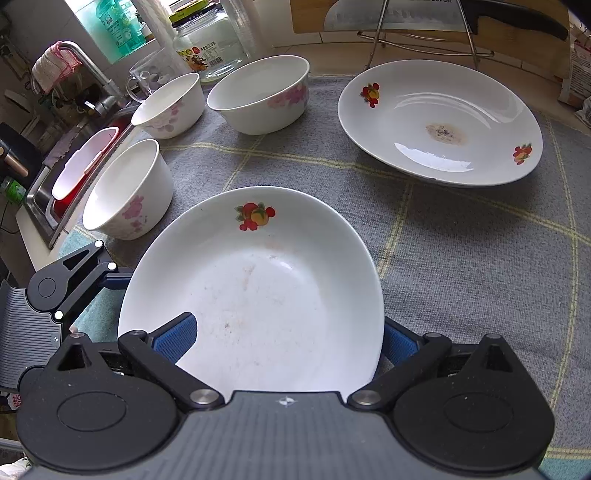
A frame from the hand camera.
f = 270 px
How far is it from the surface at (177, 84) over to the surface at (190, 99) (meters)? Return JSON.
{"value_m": 0.080}
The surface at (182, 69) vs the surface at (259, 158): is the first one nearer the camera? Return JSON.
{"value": false}
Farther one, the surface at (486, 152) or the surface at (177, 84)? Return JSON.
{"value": "surface at (177, 84)"}
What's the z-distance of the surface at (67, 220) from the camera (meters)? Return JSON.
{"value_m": 0.363}
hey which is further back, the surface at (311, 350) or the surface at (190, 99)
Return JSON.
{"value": "surface at (190, 99)"}
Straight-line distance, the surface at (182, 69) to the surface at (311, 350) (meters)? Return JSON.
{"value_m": 0.503}
